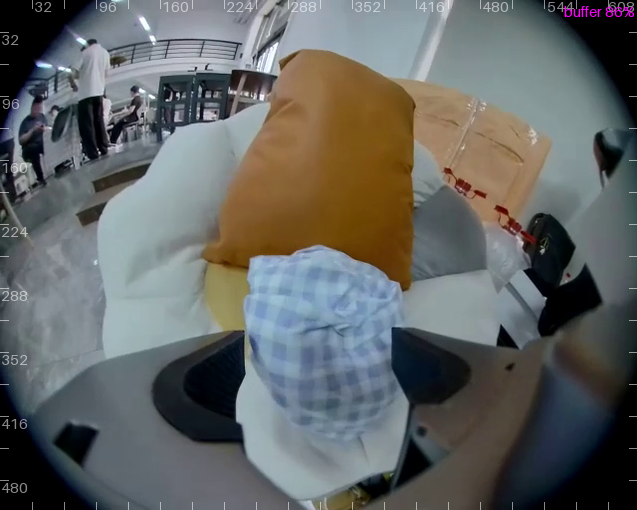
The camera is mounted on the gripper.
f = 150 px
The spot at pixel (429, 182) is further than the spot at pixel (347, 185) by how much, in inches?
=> 6.5 inches, approximately.
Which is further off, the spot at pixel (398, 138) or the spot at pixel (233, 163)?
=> It would be the spot at pixel (233, 163).
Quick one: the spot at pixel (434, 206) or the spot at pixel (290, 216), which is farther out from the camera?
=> The spot at pixel (434, 206) is deeper.
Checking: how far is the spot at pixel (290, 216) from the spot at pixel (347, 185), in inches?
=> ~3.3 inches
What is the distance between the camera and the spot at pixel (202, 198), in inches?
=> The spot at pixel (202, 198) sits about 8.8 inches away.
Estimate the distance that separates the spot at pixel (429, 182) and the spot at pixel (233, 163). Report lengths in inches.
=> Approximately 20.0 inches.
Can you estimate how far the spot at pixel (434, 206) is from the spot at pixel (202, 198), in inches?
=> They're about 21.6 inches apart.
